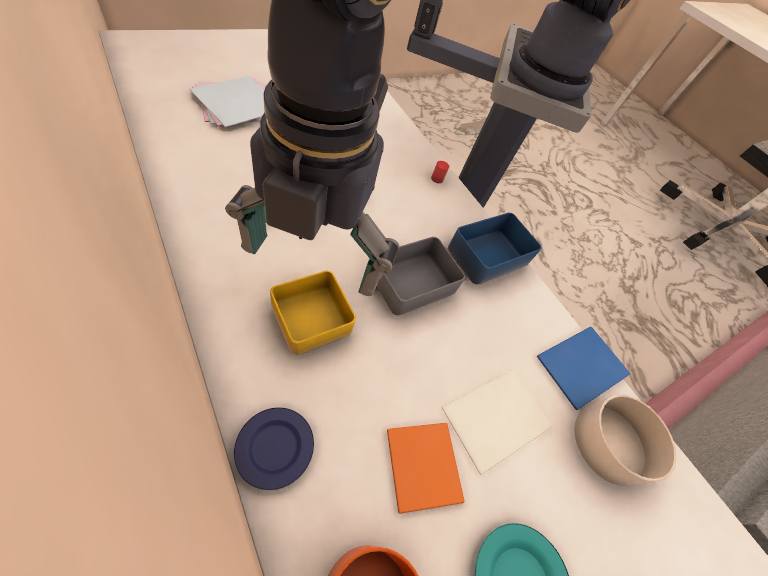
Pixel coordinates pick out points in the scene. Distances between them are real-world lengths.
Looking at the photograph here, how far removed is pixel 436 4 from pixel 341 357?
0.584 metres

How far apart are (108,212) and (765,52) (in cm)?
298.1

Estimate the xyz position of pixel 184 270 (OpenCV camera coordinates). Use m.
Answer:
(-0.279, -0.024, 0.515)

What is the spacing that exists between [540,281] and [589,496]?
1.082 ft

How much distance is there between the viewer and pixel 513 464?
464 millimetres

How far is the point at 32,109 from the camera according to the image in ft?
0.453

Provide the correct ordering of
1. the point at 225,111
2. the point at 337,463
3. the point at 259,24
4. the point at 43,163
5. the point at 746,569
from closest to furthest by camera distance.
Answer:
the point at 43,163 → the point at 337,463 → the point at 746,569 → the point at 225,111 → the point at 259,24

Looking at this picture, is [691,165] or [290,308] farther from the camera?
[691,165]

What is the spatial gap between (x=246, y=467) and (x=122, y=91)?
2.356 feet

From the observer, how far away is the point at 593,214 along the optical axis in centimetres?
210.2

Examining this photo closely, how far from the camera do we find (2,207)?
0.088m

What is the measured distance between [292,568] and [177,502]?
28.6 centimetres

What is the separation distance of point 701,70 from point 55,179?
391.0 cm

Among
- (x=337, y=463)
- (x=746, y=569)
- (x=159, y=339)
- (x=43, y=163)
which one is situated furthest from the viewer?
(x=746, y=569)

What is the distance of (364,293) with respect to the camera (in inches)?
12.61

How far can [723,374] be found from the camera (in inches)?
53.57

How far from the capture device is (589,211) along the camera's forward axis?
2.110 m

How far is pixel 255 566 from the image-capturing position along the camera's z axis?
32.5 centimetres

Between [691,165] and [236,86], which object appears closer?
[236,86]

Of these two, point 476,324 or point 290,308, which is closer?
point 290,308

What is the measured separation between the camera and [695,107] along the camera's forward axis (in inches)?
112.01

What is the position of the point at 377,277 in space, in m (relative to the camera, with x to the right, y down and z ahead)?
(-0.005, -0.009, 0.300)

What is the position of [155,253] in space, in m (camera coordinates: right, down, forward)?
(-0.243, -0.037, 0.392)
